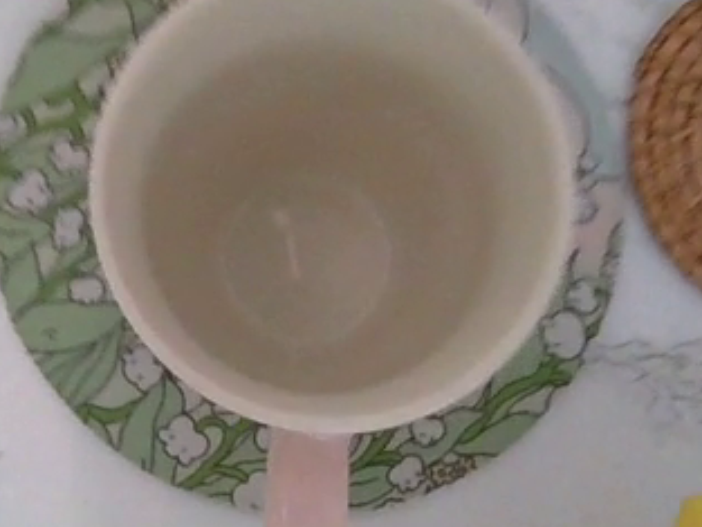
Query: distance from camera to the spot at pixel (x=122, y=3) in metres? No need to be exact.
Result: 0.25m.
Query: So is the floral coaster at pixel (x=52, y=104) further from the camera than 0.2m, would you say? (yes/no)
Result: Yes.
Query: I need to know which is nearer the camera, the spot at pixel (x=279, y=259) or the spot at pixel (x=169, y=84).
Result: The spot at pixel (x=169, y=84).
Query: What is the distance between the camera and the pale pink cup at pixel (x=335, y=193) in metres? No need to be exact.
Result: 0.25m.
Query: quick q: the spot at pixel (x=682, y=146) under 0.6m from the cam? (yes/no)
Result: Yes.
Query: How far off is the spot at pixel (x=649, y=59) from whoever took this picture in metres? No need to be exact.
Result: 0.27m.
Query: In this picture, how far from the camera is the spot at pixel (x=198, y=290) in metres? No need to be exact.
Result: 0.24m.
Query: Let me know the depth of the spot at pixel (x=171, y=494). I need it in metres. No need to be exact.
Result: 0.24m.
